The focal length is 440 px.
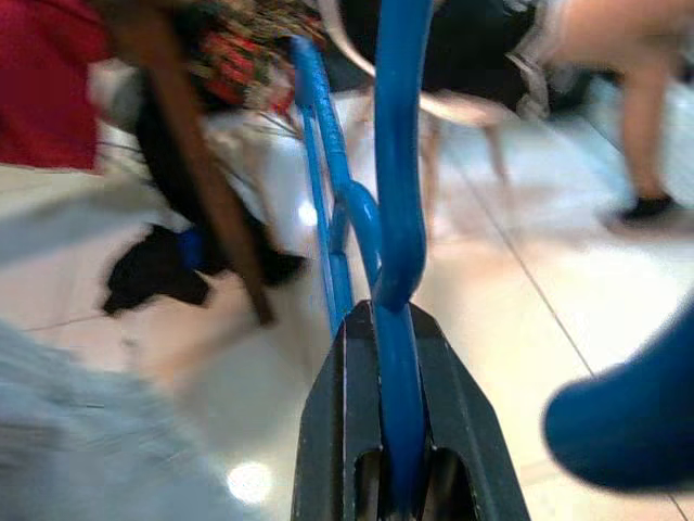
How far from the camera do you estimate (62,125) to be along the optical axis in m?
0.549

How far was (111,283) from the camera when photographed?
101.8cm

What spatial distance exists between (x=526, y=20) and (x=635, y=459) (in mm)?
851

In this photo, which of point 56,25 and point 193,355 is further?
point 193,355

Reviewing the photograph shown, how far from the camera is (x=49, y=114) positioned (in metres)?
0.534

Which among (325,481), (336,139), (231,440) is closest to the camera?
(325,481)

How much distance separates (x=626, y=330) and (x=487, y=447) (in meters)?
0.992

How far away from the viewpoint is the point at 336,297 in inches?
5.24

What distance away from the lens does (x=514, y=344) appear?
886 mm

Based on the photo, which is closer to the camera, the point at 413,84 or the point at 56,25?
the point at 413,84

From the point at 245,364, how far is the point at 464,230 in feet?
1.945

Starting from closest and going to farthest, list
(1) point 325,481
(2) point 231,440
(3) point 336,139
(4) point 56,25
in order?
(1) point 325,481
(3) point 336,139
(4) point 56,25
(2) point 231,440

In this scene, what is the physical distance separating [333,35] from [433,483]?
0.875 meters

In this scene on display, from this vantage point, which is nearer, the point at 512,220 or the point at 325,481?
the point at 325,481

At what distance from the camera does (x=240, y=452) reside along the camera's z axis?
809 millimetres

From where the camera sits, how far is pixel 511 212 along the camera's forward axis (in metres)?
1.086

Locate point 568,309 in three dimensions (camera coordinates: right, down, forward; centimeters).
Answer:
(47.0, 11.7, 92.0)

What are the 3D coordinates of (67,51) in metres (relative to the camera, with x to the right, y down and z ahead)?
(-0.330, -0.240, 0.520)

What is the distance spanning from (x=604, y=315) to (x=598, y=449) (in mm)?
997

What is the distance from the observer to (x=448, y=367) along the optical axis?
0.251 feet

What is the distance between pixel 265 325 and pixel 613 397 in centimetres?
94.2

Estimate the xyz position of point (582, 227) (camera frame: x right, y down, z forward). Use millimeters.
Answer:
(565, -64, 1040)

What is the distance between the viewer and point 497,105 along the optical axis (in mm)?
844
